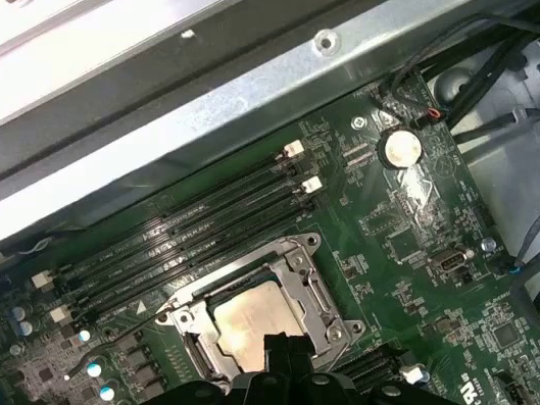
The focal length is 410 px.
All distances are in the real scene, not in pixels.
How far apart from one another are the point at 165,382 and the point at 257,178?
12.9 centimetres

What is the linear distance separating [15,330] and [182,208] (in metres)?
0.120

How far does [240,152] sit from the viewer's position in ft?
0.741

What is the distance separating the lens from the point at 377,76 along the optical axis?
220 millimetres

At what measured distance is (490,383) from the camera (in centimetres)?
23.7

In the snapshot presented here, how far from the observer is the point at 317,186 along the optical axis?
0.691 feet

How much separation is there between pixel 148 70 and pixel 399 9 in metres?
0.049

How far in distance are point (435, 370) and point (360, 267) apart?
7.6 cm

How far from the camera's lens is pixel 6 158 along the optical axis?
0.075m

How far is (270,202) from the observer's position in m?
0.225

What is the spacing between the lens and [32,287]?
22.8 centimetres

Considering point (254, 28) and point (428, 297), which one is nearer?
point (254, 28)

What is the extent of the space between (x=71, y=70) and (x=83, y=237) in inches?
4.08

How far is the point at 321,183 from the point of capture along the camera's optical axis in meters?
0.211

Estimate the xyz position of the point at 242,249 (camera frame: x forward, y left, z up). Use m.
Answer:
(0.228, 0.016, -0.026)

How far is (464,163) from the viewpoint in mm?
231

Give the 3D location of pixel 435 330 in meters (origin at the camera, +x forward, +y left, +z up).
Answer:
(0.235, -0.096, -0.074)

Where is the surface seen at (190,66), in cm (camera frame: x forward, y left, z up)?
(7.4, 1.5, 2.5)

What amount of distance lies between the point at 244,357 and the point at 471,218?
5.96 inches

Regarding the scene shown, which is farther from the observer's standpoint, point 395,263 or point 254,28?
point 395,263
